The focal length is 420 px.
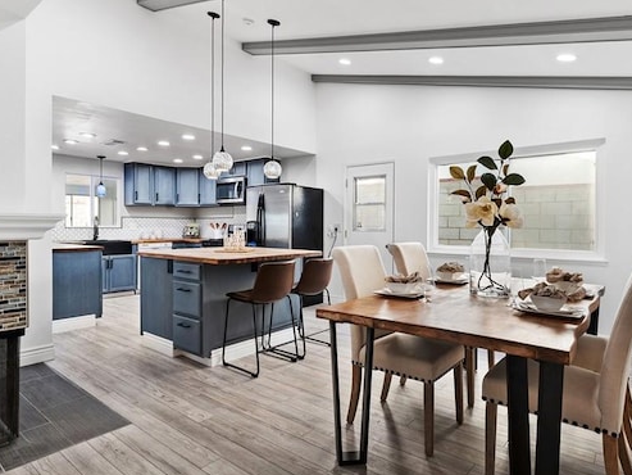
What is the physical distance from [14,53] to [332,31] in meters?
2.83

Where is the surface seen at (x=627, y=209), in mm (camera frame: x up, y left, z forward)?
(255, -2858, 3833)

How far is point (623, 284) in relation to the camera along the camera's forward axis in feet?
12.8

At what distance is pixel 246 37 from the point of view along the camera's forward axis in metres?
4.67

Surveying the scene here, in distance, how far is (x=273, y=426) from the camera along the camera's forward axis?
7.90 ft

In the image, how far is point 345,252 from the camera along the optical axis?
8.10ft

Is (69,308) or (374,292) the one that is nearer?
(374,292)

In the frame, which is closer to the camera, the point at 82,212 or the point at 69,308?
the point at 69,308

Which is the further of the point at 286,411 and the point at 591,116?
the point at 591,116

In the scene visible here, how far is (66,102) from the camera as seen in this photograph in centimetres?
354

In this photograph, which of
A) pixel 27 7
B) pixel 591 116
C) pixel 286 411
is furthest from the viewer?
pixel 591 116

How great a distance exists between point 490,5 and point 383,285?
2.12m

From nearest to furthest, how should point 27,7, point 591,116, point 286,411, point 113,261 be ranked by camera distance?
point 27,7, point 286,411, point 591,116, point 113,261

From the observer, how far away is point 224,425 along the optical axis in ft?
7.91

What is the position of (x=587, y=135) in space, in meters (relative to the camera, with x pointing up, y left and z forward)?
(0.98, -2.62, 4.01)

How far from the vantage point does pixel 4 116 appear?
2122 millimetres

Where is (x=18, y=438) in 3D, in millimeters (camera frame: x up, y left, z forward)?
(-1086, 1613, 2252)

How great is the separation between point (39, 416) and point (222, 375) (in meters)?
1.18

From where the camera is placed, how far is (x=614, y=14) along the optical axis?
272 centimetres

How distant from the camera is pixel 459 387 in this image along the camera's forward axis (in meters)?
2.40

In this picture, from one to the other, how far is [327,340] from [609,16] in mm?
3409

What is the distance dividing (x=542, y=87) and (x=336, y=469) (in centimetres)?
406

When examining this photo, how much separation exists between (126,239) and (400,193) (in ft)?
16.2
